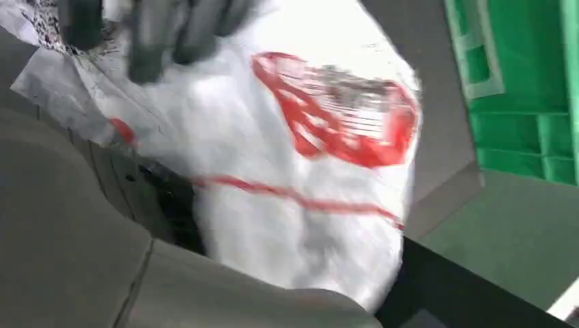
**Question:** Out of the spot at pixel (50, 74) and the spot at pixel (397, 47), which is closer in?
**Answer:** The spot at pixel (50, 74).

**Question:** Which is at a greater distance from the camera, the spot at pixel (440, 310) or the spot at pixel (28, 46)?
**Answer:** The spot at pixel (440, 310).

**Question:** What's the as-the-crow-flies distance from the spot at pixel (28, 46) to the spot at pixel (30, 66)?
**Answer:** Roughly 10 mm.

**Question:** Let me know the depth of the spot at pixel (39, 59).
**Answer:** Roughly 158 mm.

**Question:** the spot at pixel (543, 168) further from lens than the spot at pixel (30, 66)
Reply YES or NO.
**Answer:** YES.

